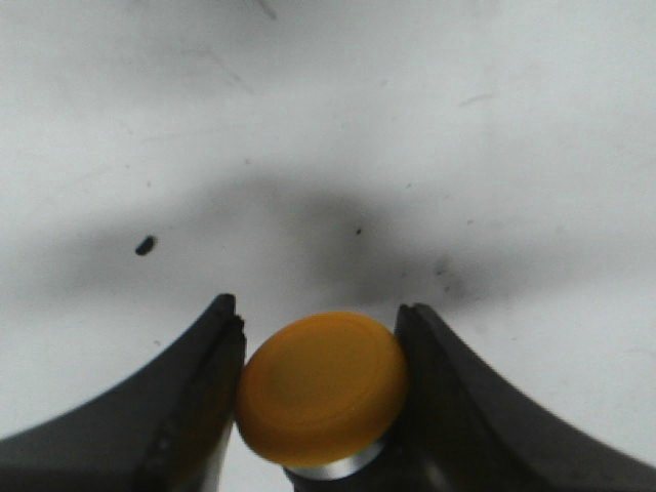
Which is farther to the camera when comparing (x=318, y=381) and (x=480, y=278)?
(x=480, y=278)

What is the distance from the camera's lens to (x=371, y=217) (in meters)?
0.150

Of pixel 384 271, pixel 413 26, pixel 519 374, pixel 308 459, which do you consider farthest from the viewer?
pixel 519 374

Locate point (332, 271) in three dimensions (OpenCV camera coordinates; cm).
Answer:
(0.1, 1.5, 15.4)

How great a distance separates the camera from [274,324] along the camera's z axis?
0.517ft

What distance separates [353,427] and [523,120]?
0.326 ft

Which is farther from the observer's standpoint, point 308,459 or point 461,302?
point 461,302

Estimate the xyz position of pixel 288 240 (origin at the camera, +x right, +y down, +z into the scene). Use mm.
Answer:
(-12, 5, 149)

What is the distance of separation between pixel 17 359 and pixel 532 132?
0.165 metres

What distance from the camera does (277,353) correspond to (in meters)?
0.112

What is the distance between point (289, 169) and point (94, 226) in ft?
0.182

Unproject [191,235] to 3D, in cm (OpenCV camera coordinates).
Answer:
(-3.9, 0.3, 14.4)

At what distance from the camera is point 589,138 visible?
5.94 inches

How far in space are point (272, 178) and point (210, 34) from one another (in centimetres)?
4.0

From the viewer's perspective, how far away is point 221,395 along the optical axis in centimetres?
9.5

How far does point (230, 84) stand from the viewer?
131 millimetres

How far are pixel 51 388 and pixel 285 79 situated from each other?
0.381ft

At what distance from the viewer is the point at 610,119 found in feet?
0.491

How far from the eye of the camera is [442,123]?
0.143m

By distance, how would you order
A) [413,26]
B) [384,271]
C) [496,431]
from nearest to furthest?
[496,431]
[413,26]
[384,271]

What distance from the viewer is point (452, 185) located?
15.0 cm

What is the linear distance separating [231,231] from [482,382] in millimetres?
85
